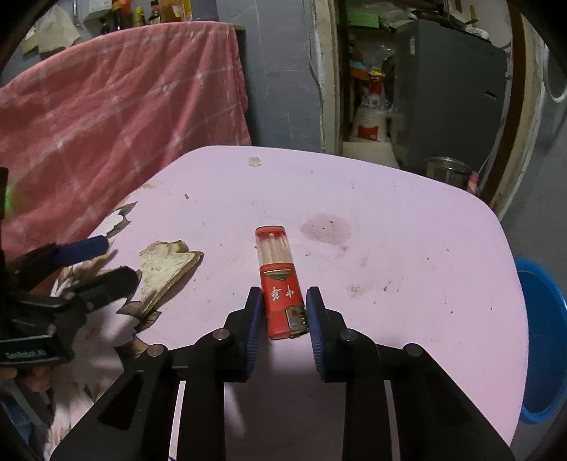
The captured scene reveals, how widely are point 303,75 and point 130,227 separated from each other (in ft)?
1.92

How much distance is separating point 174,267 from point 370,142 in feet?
4.98

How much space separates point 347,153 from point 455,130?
0.68 m

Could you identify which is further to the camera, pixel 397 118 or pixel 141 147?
pixel 397 118

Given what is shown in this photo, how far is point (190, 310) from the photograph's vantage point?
0.416ft

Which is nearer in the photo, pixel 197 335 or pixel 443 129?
pixel 197 335

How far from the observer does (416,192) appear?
18.8 centimetres

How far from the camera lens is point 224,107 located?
0.44 m

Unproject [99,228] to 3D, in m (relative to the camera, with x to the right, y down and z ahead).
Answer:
(-0.224, -0.010, 0.198)

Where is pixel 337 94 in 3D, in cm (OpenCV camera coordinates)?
(16.8, -42.8, 54.2)

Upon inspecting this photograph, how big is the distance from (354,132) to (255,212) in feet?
4.82

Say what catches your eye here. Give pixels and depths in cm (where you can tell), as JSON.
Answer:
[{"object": "blue basin", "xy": [542, 340]}, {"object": "pink floral table", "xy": [407, 220], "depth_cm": 16.3}, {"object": "red lighter", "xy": [279, 283], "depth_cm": 12.5}, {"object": "small pale scrap", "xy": [254, 161], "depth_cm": 24.9}, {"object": "pink checked cloth", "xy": [106, 106]}, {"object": "grey cabinet", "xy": [446, 88]}]

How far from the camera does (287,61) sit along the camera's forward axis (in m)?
0.47

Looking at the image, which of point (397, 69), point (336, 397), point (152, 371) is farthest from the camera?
point (397, 69)

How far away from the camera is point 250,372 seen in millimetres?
69

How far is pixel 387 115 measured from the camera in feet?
3.90

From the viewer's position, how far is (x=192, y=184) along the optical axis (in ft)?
0.77

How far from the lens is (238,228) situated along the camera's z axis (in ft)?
0.58
